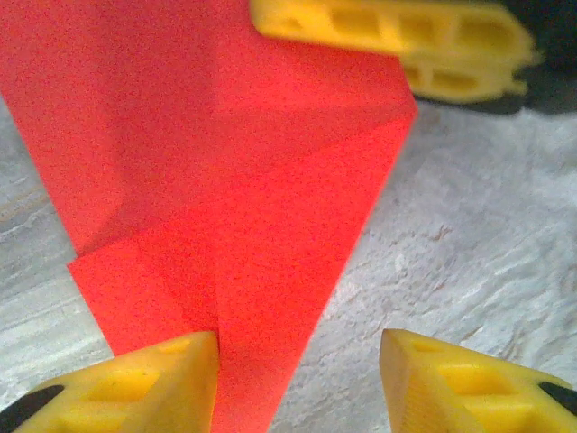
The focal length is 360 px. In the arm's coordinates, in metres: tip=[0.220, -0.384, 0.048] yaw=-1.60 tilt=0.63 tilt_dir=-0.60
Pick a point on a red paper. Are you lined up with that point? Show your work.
Red paper: pixel (149, 105)
Going straight down, the gripper lands at: (292, 345)
Gap right in the image ≈ -0.038 m
Gap up in the image ≈ 0.064 m
Image right, in the arm's axes = (cos(yaw), sin(yaw)) = (cos(-1.60), sin(-1.60)) = (-0.029, -1.000)
Image up, in the arm's axes = (-sin(yaw), cos(yaw)) = (1.000, -0.029)
Move = gap right × image right + gap up × image up = -0.038 × (-0.029, -1.000) + 0.064 × (1.000, -0.029) = (0.065, 0.036) m
Goal = tip + move = (0.220, -0.384) + (0.065, 0.036) = (0.285, -0.348) m
Distance to move = √(0.065² + 0.036²) = 0.074 m
Lined up (within 0.02 m)? 0.074 ≥ 0.02, so no
